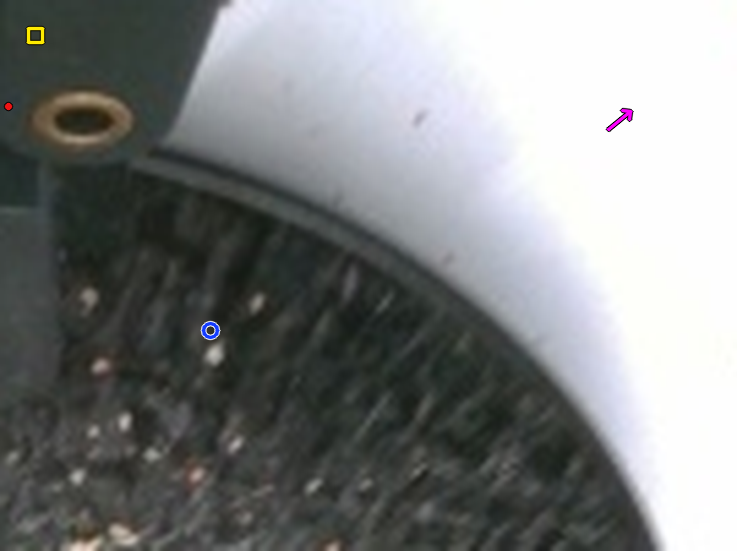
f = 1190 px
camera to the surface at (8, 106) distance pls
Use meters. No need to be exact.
The surface at (8, 106) has a depth from the camera of 0.07 m.
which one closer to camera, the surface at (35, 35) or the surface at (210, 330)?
Of the surface at (35, 35) and the surface at (210, 330), the lower depth value goes to the surface at (35, 35).
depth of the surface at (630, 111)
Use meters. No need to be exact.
From the viewpoint of this photo, the surface at (630, 111) is 0.16 m away.
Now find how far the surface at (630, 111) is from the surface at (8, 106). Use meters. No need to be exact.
distance from the surface at (8, 106) to the surface at (630, 111) is roughly 0.11 m
